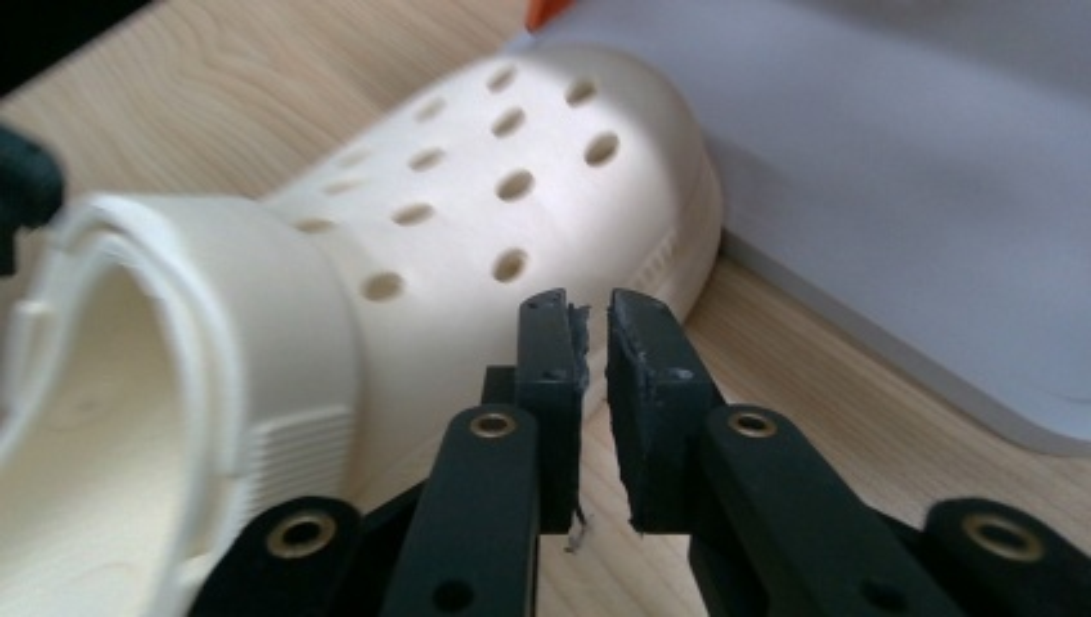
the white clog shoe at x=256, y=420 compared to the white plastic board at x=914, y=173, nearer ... white clog shoe
